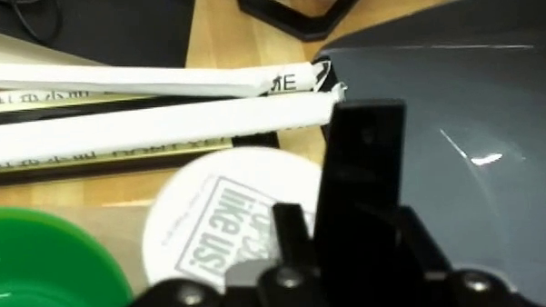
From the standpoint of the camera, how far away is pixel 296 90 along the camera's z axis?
372 millimetres

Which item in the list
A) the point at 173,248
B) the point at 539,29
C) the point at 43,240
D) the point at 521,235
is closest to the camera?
the point at 173,248

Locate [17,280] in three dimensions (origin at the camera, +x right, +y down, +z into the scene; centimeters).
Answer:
(-11.2, 5.5, 28.2)

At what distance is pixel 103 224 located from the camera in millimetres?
321

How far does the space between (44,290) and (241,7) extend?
21.8 centimetres

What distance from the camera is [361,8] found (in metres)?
0.425

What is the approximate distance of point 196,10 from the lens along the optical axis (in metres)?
0.417

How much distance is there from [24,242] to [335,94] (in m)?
0.165

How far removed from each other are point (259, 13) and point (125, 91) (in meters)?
0.110

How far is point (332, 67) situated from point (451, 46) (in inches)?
2.73

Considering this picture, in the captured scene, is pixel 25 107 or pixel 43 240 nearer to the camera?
pixel 43 240

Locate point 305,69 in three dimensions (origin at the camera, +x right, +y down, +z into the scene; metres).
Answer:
(0.018, -0.047, 0.374)

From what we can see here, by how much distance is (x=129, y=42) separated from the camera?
0.377 metres

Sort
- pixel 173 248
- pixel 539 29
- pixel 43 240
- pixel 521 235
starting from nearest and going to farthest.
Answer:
1. pixel 173 248
2. pixel 43 240
3. pixel 521 235
4. pixel 539 29

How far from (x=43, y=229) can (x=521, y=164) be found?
0.779ft

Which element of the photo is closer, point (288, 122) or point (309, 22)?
point (288, 122)

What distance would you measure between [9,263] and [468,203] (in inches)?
8.58

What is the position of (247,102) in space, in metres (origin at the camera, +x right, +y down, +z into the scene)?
(-0.013, -0.025, 0.332)

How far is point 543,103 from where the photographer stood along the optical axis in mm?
375

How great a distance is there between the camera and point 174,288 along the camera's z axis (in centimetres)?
11.7

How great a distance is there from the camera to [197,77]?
338 millimetres

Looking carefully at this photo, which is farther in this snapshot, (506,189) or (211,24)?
(211,24)

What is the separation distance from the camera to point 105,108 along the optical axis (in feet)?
1.123
